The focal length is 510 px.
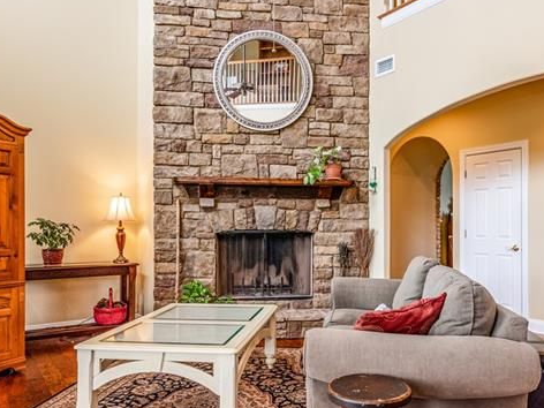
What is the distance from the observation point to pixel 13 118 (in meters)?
5.11

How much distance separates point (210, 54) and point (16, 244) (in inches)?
105

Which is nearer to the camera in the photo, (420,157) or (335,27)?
(335,27)

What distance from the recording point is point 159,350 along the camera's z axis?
2689 millimetres

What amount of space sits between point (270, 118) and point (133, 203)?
1768 millimetres

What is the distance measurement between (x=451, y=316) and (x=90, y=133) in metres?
4.41

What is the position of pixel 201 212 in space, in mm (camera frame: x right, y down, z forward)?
(-718, 92, 5309)

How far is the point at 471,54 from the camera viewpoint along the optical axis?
165 inches

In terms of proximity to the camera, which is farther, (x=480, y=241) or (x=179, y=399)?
(x=480, y=241)

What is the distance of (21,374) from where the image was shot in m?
3.95

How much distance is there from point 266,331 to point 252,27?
3.20 metres

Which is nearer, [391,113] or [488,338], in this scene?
[488,338]

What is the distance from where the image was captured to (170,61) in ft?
17.6

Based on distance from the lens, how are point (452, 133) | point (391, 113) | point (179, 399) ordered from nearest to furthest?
1. point (179, 399)
2. point (391, 113)
3. point (452, 133)

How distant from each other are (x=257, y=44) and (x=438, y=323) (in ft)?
12.9

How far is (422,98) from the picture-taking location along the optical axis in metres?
4.74

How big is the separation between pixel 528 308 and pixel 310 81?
332 cm

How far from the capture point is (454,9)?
4378mm

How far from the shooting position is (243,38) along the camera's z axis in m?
5.33

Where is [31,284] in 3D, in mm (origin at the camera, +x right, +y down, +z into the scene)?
(-2334, 787, 5108)

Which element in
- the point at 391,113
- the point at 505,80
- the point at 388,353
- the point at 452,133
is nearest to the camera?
the point at 388,353

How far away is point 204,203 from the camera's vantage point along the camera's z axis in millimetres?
5266

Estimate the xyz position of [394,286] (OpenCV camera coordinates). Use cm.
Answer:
(104, 69, 421)
